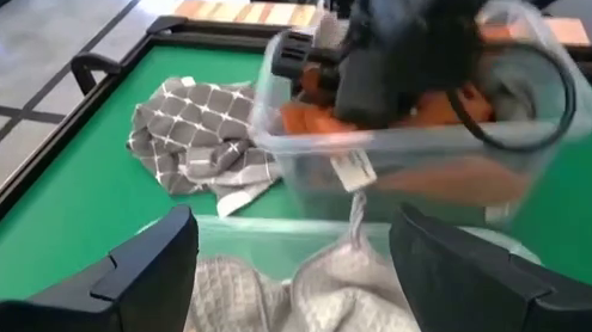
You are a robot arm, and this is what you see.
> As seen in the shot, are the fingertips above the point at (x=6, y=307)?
Yes.
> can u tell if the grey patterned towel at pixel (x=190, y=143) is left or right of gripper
My answer: left.
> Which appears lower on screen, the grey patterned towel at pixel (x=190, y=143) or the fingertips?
In the camera image, the fingertips appear lower than the grey patterned towel at pixel (x=190, y=143).
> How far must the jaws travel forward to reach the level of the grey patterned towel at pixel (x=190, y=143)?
36.0 cm or so.
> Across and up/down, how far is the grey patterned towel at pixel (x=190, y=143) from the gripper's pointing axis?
Go 9.4 cm left and 9.3 cm down.
